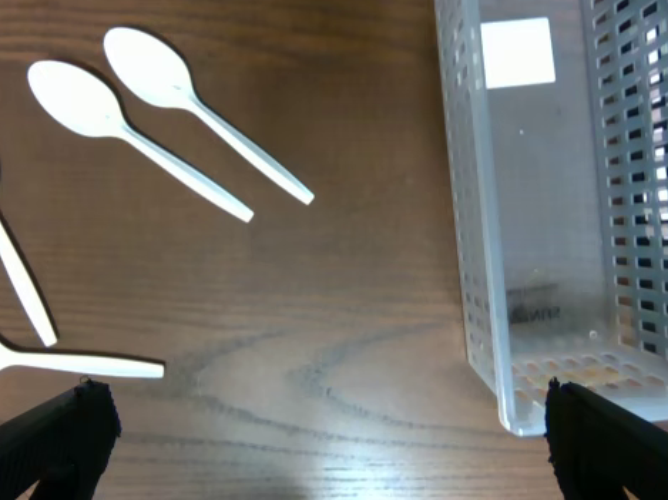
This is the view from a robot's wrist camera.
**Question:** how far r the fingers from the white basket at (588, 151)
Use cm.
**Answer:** 30.8 cm

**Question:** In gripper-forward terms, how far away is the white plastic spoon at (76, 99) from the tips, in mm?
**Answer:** 245 mm

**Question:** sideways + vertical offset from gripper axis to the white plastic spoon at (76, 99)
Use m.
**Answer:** Left 0.165 m and up 0.025 m

